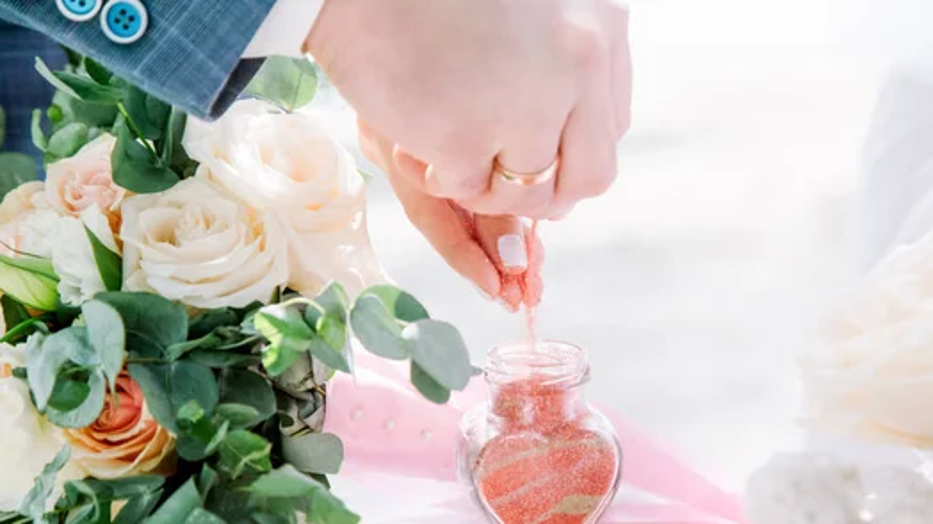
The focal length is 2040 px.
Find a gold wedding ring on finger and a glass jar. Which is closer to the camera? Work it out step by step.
Gold wedding ring on finger: pixel (526, 177), depth ≈ 68.5 cm
Glass jar: pixel (538, 466), depth ≈ 75.6 cm
Comparison: 68.5 < 75.6
Closer: gold wedding ring on finger
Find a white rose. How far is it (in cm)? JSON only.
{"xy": [908, 332], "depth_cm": 59.3}
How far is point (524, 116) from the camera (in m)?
0.66
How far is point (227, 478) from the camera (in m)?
0.68
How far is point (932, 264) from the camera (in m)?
0.60
